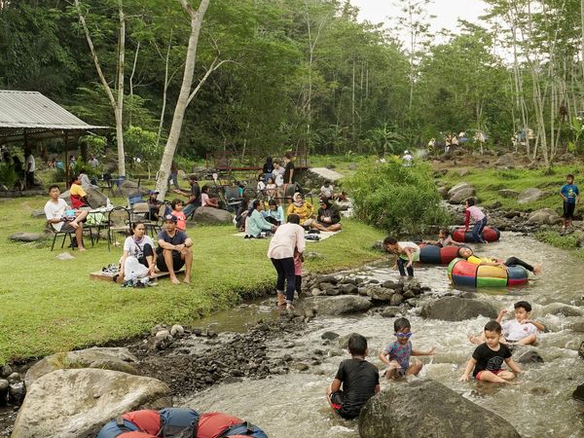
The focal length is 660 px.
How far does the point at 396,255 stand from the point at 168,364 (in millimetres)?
7212

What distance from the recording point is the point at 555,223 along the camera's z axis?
20.5 m

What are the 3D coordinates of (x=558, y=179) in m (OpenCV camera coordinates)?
(10.80, -1.60, 26.53)

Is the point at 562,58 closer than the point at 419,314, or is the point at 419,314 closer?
the point at 419,314

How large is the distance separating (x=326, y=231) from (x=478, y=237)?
4.18 metres

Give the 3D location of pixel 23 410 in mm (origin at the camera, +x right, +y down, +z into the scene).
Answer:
(-2601, 1855, 6459)

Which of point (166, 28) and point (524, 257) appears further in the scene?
point (166, 28)

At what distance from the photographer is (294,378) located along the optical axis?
329 inches

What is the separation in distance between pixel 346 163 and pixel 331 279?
32.6 m

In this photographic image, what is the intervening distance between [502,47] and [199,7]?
27147 millimetres

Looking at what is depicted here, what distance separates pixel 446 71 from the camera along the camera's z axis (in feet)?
147

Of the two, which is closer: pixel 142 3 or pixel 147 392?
pixel 147 392

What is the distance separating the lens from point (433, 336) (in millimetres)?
9811

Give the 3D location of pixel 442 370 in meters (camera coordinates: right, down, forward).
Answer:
(1.94, 1.95, 8.49)

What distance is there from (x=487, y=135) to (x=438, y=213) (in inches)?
1052

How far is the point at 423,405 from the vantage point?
6157 mm

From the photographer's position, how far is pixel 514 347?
9132 millimetres

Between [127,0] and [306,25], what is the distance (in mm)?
25845

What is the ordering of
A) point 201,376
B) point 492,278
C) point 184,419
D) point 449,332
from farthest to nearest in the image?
point 492,278, point 449,332, point 201,376, point 184,419

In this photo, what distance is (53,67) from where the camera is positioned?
3809cm

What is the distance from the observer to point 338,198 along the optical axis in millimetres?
24077

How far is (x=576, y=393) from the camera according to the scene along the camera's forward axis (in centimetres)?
732

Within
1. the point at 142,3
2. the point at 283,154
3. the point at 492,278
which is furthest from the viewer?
the point at 283,154
